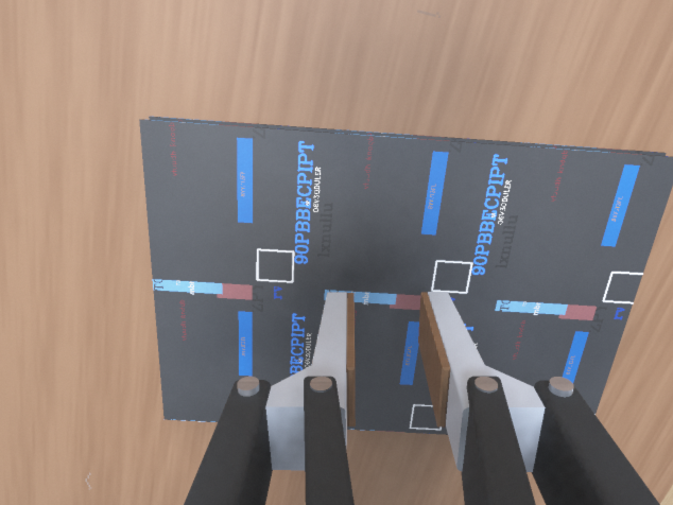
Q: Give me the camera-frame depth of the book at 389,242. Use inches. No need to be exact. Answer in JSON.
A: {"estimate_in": 6}
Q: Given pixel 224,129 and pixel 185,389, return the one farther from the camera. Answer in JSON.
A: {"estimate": "pixel 185,389"}
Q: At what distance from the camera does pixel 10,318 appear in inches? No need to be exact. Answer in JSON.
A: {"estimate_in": 7}
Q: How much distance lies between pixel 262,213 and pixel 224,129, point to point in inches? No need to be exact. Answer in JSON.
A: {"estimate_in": 1}
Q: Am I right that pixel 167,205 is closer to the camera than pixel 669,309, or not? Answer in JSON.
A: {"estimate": true}
